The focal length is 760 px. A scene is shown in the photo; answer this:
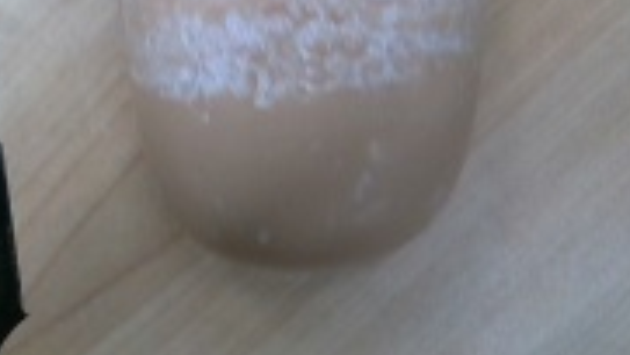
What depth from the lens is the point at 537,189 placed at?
0.148 meters

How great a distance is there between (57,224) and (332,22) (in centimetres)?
6.8

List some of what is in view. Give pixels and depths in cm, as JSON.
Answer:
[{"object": "soap bar", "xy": [308, 5], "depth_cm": 10.8}]

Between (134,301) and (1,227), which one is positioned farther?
(134,301)

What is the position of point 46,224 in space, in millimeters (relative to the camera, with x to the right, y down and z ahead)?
(-50, 9, 141)

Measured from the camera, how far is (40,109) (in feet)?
0.448

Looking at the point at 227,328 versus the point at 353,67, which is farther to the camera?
the point at 227,328

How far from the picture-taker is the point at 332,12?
109 millimetres

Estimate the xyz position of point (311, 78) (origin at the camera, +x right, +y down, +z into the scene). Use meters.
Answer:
(-0.001, -0.015, 0.111)

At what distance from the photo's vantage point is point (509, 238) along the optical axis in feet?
0.490

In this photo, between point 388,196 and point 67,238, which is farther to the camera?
point 67,238

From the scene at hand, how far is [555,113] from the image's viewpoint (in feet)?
0.476

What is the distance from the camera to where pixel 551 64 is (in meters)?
0.143

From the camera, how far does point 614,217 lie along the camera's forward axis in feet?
0.493

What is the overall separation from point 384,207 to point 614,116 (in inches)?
2.18

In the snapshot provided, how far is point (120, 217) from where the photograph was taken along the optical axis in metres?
0.142

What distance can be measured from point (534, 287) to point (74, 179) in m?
0.092
